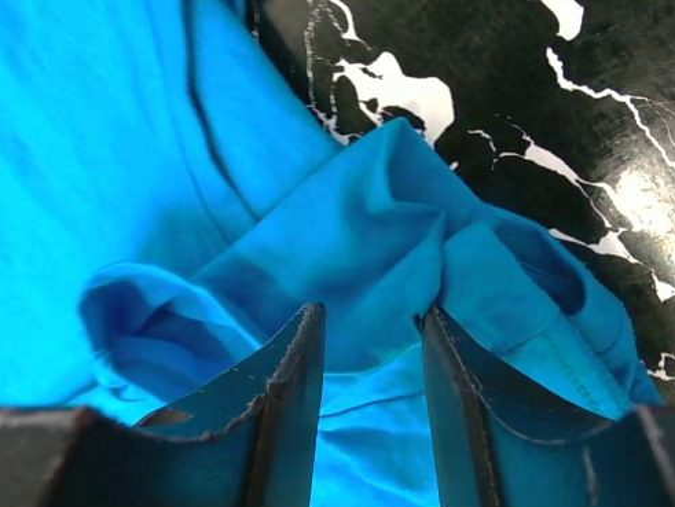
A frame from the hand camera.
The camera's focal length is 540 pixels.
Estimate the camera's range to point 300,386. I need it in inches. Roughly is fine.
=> About 4 in.
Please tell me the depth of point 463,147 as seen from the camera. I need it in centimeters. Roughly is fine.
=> About 16 cm.
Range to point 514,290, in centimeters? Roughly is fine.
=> About 15 cm.
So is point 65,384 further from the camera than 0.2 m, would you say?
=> Yes.
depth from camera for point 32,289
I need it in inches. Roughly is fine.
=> About 10 in.
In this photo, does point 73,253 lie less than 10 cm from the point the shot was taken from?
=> No.
